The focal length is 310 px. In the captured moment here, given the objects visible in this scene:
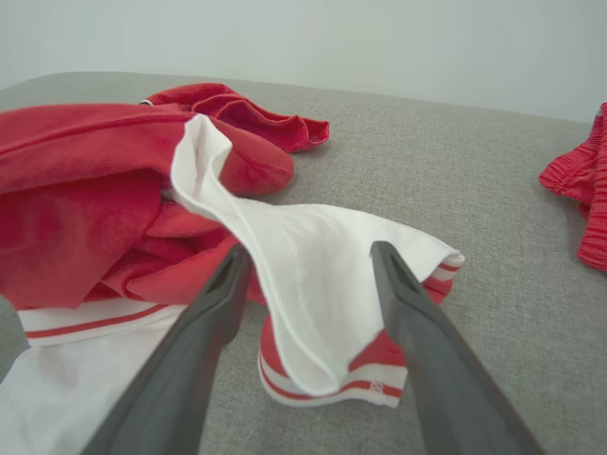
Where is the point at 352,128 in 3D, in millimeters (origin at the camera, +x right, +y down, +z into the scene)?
(45, -90, 283)

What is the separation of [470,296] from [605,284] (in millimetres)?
77

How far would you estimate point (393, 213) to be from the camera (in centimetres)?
20.6

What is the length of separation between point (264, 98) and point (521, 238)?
0.905ft

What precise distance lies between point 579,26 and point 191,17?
52.4cm

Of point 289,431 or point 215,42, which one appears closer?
point 289,431

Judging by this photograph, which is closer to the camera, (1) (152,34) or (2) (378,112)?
(2) (378,112)

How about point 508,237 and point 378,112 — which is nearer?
point 508,237

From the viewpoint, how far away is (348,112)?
306 mm

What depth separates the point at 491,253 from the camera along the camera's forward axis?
0.595 feet

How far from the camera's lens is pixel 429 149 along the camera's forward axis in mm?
255

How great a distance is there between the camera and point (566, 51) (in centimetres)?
35.3

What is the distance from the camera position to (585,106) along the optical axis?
0.389 m

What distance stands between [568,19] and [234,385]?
1.599 ft

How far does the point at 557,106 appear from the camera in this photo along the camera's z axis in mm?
400

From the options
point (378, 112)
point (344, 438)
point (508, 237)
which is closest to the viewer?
point (344, 438)

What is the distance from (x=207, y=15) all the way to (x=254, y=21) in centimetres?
7.8

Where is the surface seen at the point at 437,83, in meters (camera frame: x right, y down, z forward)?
(0.192, -0.206, 0.437)

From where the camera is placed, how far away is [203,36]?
0.501m

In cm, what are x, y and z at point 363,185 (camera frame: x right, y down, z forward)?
(4.4, -3.1, 22.7)

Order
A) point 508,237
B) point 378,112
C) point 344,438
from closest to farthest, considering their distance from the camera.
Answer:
1. point 344,438
2. point 508,237
3. point 378,112

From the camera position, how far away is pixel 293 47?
1.568ft

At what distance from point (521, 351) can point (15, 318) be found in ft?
0.885
